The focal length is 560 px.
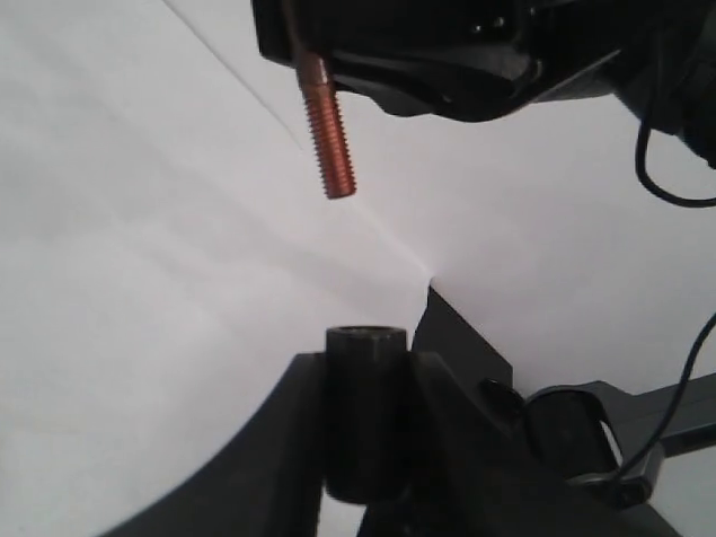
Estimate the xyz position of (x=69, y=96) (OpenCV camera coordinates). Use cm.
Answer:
(-25.2, -15.1, 48.6)

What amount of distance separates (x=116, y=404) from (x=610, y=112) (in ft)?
1.829

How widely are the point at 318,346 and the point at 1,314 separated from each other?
0.251 meters

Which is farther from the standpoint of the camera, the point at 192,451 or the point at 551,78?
the point at 192,451

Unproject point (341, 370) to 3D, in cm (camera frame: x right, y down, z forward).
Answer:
(-0.3, 1.9, 10.6)

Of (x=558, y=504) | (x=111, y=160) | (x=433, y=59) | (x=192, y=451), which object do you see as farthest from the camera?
(x=111, y=160)

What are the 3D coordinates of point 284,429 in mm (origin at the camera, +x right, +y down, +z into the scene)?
(-11, 24, 86)

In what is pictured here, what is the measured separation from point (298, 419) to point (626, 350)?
2.402ft

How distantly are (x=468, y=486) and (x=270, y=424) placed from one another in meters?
0.032

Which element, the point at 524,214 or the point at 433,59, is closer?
the point at 433,59

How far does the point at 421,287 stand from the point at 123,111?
400 mm

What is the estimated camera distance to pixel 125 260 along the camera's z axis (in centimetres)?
42.2

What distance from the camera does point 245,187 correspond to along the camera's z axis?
22.98 inches

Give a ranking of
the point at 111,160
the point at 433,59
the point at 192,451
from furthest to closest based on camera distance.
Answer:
the point at 111,160 → the point at 192,451 → the point at 433,59

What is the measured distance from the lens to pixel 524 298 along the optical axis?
73.4cm

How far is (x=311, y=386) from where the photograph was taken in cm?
9.9

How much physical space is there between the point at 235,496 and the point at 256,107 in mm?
688

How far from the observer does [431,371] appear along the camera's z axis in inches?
4.15

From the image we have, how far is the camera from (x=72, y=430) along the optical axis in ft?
1.067

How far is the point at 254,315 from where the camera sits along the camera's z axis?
1.571ft

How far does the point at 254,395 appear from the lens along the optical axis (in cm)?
42.7

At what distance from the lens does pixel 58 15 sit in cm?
54.2

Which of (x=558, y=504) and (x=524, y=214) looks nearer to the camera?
(x=558, y=504)
